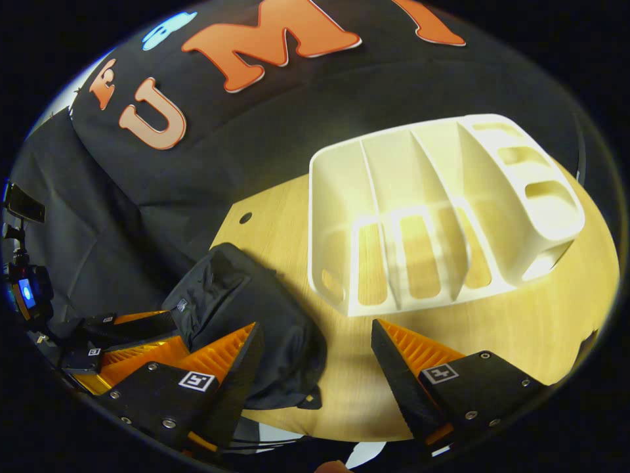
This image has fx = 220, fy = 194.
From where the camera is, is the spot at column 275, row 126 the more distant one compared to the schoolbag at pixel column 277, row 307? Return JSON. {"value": true}
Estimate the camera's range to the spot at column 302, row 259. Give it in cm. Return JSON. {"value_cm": 41.7}
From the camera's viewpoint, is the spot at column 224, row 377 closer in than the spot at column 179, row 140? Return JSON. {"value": true}
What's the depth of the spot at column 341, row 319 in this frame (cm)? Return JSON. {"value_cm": 29.1}
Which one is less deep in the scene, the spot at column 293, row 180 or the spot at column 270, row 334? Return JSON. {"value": "spot at column 270, row 334"}
